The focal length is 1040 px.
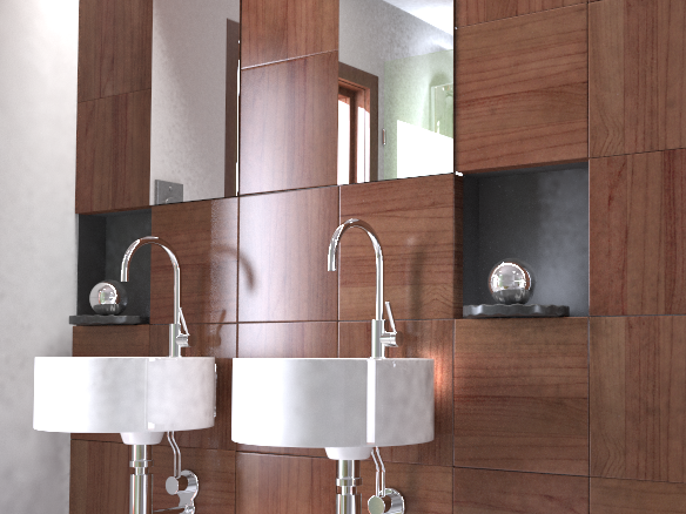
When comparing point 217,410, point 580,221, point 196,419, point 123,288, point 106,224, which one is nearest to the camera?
point 580,221

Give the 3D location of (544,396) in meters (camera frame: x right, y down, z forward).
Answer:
(0.41, 0.28, 2.09)

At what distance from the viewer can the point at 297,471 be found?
2.46 metres

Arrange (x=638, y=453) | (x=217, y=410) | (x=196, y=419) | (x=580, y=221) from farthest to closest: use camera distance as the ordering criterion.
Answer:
(x=217, y=410) → (x=196, y=419) → (x=580, y=221) → (x=638, y=453)

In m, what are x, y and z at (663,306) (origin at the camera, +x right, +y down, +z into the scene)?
(0.61, 0.09, 1.95)

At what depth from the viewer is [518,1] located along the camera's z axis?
220cm

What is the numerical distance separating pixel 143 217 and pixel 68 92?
41 cm

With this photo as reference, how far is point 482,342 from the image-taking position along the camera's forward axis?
2.19 m

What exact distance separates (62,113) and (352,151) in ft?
3.32

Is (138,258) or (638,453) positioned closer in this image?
(638,453)

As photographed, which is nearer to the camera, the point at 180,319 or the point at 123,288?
the point at 180,319

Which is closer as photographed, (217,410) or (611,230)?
(611,230)

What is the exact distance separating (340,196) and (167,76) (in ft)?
2.24

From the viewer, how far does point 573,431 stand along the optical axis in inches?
80.3

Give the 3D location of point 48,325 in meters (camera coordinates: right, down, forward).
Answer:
(-0.81, 0.19, 2.94)

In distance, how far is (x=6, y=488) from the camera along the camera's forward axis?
2806 mm

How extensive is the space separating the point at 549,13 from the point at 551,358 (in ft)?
2.34

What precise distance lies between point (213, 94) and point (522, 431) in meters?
1.21

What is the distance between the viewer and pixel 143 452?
2.54 m

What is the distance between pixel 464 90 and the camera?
7.43 feet

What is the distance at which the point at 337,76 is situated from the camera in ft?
8.15

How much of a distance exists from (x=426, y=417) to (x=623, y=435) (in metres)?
0.39

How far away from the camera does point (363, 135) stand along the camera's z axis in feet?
7.93
